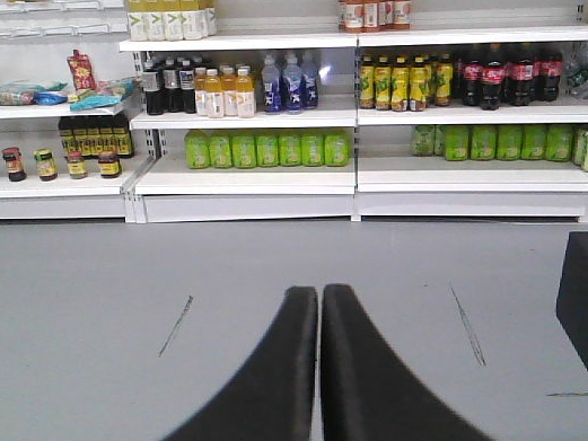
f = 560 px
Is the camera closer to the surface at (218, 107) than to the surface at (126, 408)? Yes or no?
no
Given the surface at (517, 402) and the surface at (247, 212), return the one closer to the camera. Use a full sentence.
Measured from the camera, the closer of the surface at (517, 402) and the surface at (247, 212) is the surface at (517, 402).
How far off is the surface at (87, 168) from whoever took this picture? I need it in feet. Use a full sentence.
The surface at (87, 168) lies at roughly 8ft from the camera.
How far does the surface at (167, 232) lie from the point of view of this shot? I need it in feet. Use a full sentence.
The scene depth at the surface at (167, 232) is 7ft.
